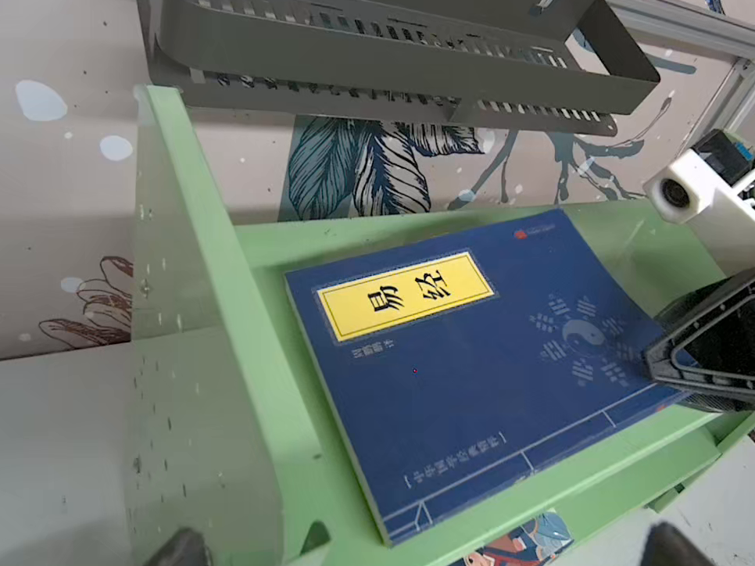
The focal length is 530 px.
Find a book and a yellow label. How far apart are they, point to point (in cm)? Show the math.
Book: at (478, 334), depth: about 27.3 cm
Yellow label: at (389, 299), depth: about 27.4 cm
Offset across the image: about 4.9 cm
Depth offset = 27.4 - 27.3 = 0.1 cm
Straight-line distance = sqrt(offset across the image^2 + depth offset^2) = sqrt(4.9^2 + 0.1^2) = 4.9 cm
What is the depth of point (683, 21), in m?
0.603
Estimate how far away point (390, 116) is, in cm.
35.5
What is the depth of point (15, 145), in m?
0.408
